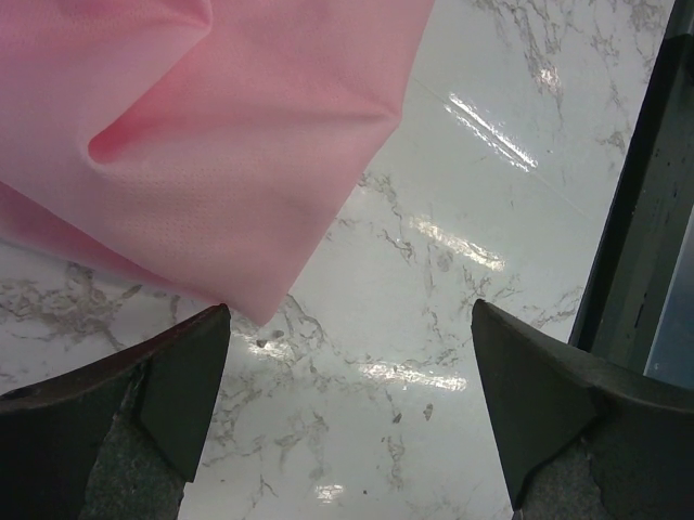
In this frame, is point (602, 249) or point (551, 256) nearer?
point (551, 256)

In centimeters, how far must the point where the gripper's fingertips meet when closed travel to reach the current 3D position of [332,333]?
6.3

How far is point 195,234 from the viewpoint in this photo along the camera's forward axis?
0.116 m

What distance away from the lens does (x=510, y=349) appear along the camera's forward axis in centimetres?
11.4

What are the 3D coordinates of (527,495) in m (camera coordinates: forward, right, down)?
(0.103, 0.043, 0.057)

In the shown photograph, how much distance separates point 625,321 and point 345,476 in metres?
0.308

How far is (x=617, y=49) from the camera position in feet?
1.055

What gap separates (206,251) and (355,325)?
4.39 inches

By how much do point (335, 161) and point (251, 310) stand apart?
61 millimetres

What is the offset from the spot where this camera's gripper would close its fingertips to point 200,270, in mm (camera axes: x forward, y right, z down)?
(-27, -42, -16)

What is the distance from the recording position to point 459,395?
0.274m

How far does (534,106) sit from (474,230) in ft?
0.307

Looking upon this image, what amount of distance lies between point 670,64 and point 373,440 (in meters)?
0.416

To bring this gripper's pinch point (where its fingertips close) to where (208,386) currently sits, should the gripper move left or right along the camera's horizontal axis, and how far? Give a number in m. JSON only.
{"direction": "left", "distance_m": 0.042}

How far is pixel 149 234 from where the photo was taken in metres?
0.108

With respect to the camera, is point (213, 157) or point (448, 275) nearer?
point (213, 157)

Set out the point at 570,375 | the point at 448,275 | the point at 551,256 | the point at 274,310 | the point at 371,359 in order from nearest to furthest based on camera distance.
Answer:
the point at 570,375 < the point at 274,310 < the point at 371,359 < the point at 448,275 < the point at 551,256

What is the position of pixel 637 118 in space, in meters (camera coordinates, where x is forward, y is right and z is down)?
(0.356, 0.240, -0.121)

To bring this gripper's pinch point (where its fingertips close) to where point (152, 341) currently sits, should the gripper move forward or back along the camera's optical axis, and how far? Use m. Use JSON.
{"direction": "back", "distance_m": 0.041}

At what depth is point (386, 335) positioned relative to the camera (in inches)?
9.08

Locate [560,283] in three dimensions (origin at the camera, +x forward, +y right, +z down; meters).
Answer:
(0.324, 0.158, 0.017)

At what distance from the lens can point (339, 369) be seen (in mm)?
216

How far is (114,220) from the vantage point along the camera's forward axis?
103mm

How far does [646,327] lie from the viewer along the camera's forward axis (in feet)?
1.356

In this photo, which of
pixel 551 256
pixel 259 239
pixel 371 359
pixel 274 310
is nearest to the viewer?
pixel 259 239

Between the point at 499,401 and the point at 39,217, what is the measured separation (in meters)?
0.151

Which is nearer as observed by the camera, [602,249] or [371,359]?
[371,359]
